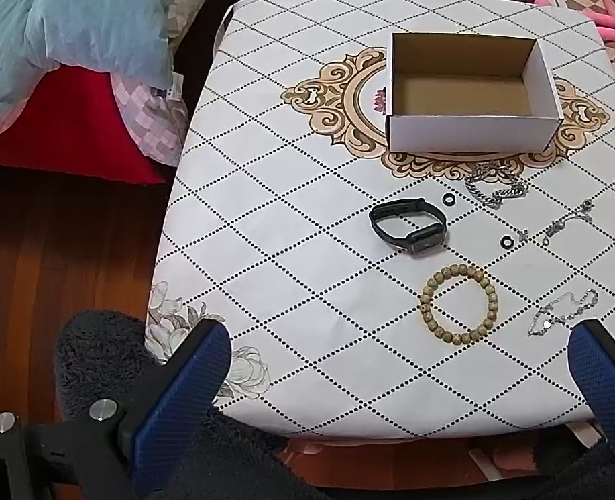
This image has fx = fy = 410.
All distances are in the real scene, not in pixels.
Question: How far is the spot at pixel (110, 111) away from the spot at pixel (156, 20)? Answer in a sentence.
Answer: The vector from the spot at pixel (110, 111) to the spot at pixel (156, 20) has a length of 0.181 meters.

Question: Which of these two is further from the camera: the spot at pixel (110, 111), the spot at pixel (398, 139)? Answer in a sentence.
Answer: Comparing how far the spot at pixel (110, 111) and the spot at pixel (398, 139) are from the camera, the farther is the spot at pixel (110, 111).

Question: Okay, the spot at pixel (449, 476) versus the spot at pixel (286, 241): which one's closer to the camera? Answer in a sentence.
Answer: In the depth comparison of the spot at pixel (449, 476) and the spot at pixel (286, 241), the closer one is the spot at pixel (286, 241).

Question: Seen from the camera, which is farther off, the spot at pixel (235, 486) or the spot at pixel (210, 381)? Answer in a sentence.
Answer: As for the spot at pixel (235, 486) and the spot at pixel (210, 381), the farther away is the spot at pixel (235, 486).

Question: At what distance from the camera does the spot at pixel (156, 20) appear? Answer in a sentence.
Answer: In camera coordinates, the spot at pixel (156, 20) has a depth of 0.504 meters.

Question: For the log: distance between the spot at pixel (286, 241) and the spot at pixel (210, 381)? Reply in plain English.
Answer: Straight-line distance, the spot at pixel (286, 241) to the spot at pixel (210, 381): 0.319 meters.

